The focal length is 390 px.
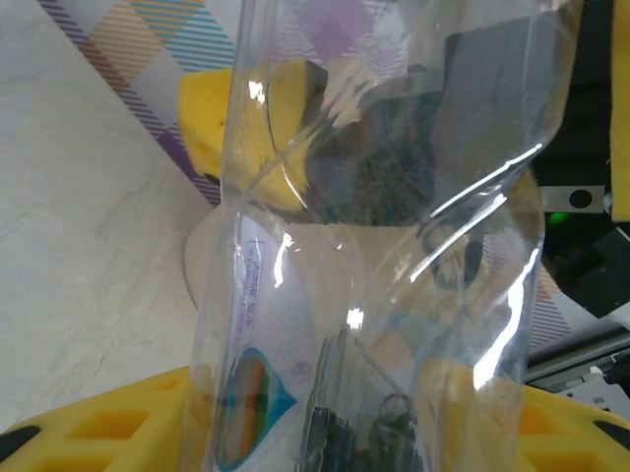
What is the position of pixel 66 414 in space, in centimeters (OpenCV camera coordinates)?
(-4.2, 3.0, 6.6)

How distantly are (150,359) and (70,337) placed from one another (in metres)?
0.076

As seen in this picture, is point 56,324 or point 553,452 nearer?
point 553,452

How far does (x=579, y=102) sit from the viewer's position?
4.85 inches

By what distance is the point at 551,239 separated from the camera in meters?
0.210

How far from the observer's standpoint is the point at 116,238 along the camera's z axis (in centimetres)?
41.4

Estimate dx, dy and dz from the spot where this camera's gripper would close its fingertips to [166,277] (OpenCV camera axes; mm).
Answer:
(-164, 11, 350)

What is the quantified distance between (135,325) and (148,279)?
2.37 inches

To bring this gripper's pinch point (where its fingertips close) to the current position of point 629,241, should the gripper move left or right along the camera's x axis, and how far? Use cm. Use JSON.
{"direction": "right", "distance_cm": 15.9}

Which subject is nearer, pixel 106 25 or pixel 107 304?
pixel 107 304

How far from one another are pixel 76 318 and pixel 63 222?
0.327 feet

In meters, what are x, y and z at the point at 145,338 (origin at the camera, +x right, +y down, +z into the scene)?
(-0.161, 0.100, 0.378)

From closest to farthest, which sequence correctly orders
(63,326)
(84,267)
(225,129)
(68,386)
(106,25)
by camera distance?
(225,129)
(68,386)
(63,326)
(84,267)
(106,25)

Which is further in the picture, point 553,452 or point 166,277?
point 166,277

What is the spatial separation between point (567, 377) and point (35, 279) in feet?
2.603

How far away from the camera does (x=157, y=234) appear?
468mm

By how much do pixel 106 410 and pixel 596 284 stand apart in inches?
9.42

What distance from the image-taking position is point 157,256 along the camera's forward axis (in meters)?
0.449

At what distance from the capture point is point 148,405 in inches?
2.74

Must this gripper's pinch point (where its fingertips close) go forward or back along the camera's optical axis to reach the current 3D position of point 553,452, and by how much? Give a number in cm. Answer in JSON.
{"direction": "back", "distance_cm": 3.6}

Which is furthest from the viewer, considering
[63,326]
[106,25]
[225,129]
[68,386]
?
[106,25]

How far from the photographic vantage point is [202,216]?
560mm

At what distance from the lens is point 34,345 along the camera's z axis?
29.6 cm

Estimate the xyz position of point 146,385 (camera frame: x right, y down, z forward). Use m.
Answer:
(-0.033, 0.030, 0.077)

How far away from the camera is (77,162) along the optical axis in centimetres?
42.5

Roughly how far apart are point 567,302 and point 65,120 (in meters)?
0.796

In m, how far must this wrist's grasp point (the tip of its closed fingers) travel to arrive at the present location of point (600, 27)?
0.128
